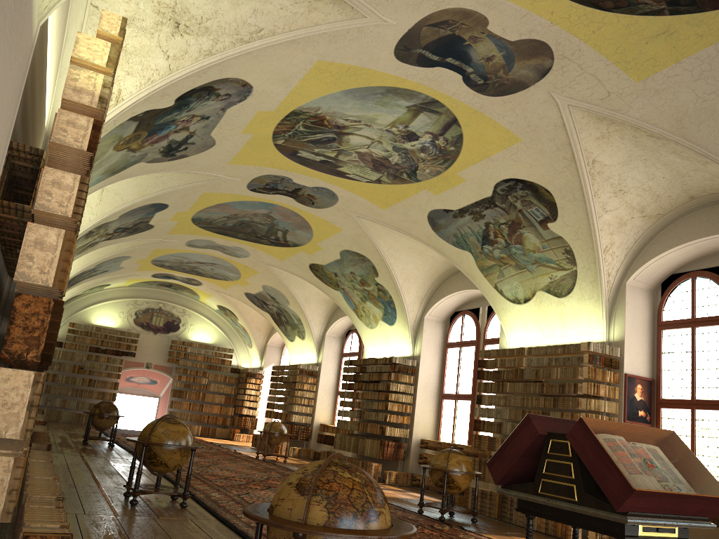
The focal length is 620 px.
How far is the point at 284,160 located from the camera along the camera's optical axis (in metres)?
14.6

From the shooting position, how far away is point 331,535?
13.0ft

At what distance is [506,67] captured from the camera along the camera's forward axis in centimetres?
995

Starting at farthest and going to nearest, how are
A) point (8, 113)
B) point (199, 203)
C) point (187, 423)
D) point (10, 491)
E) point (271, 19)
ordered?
point (187, 423), point (199, 203), point (271, 19), point (10, 491), point (8, 113)

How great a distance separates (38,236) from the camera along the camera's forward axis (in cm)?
475

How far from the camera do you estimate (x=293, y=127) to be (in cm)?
1267

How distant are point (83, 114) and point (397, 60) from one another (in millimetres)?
6071

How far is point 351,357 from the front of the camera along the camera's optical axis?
86.6 feet

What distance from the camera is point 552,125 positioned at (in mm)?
11011

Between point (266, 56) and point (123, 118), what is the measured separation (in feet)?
7.64

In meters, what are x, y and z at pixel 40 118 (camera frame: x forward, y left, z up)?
(7.40, 3.79, 1.94)

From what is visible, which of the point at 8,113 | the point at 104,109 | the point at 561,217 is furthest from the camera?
the point at 561,217

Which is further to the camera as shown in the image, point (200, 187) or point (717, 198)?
point (200, 187)

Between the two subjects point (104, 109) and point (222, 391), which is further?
point (222, 391)

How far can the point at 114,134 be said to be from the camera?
9.76 meters

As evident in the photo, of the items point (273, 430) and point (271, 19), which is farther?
point (273, 430)

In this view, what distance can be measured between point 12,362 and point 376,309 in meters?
16.2

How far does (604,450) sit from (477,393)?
524 inches

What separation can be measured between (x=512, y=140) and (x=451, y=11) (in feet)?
11.9

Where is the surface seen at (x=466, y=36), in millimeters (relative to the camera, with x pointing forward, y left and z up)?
(9338, -1606, 3678)

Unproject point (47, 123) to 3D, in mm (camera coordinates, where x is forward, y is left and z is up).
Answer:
(8561, 4292, 2175)

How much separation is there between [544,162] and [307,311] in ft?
52.5

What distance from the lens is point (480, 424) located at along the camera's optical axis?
15.1 metres
